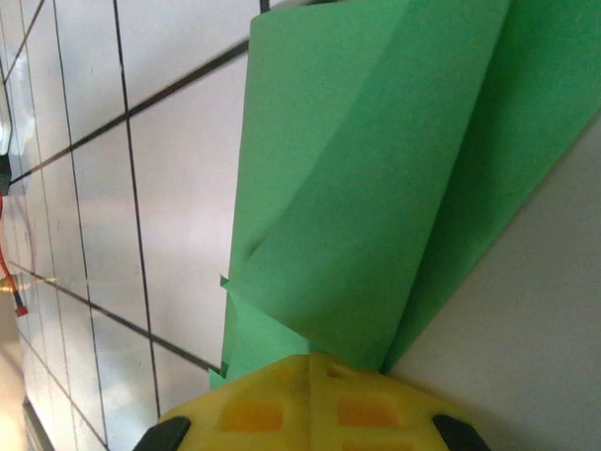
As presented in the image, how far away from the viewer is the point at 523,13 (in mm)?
57

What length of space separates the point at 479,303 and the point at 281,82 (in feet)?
0.208

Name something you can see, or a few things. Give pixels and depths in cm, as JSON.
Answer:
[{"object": "paper", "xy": [380, 188], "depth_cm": 7.5}]

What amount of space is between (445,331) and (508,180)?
2.9cm

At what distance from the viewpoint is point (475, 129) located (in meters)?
0.065

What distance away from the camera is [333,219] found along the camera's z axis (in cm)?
8.3

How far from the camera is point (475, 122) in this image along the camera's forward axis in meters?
0.064

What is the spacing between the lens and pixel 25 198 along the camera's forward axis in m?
0.395

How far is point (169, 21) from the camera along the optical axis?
0.135 m

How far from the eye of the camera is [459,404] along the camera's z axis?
0.231 feet

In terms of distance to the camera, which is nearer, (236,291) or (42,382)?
(236,291)

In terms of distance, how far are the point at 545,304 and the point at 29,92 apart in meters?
0.395

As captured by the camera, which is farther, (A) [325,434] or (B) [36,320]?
(B) [36,320]

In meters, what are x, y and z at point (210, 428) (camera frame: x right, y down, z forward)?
(-0.014, 0.032, 0.061)

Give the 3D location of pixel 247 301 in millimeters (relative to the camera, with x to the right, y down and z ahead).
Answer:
(-14, 20, 104)

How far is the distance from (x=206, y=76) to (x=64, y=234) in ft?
0.726

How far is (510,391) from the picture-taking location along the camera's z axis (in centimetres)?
6.4
